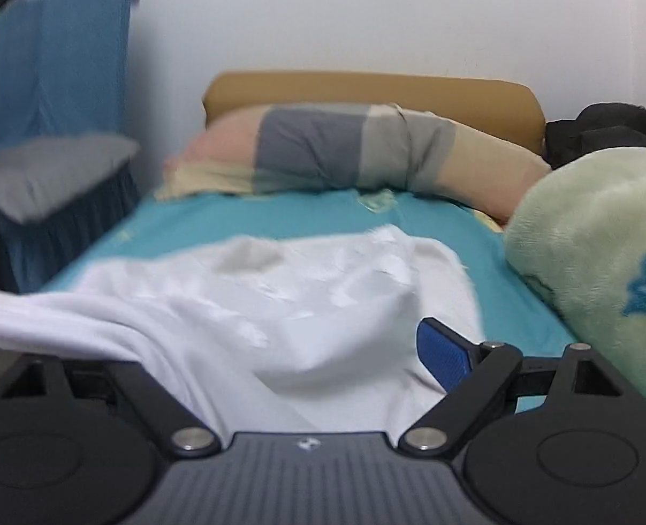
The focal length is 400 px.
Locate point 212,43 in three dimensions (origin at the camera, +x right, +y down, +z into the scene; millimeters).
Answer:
(-304, -603, 951)

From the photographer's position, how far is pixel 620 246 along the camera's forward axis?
25.9 centimetres

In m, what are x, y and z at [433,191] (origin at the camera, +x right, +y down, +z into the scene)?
(0.176, -0.111, 0.608)

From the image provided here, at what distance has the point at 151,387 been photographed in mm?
73

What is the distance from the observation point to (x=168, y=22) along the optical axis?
933mm

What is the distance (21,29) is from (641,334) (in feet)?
5.17

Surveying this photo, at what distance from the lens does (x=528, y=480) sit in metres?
0.05

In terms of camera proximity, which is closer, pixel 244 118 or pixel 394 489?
pixel 394 489

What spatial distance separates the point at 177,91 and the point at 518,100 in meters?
0.94

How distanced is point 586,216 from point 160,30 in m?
1.15

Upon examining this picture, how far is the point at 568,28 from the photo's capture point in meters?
0.80

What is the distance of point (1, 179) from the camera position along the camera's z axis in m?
0.57

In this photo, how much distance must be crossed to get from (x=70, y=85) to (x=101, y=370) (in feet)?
3.60

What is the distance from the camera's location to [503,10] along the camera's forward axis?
813 millimetres

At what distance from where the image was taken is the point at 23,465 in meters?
0.04

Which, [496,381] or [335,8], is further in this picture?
[335,8]

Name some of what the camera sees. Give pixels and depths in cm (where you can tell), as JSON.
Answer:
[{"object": "teal bed sheet", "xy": [331, 214], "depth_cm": 54.6}, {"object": "green blanket", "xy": [625, 272], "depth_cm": 25.2}, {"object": "white garment", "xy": [251, 315]}]

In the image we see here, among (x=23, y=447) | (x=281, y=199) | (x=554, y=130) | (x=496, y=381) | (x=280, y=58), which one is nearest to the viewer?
(x=23, y=447)
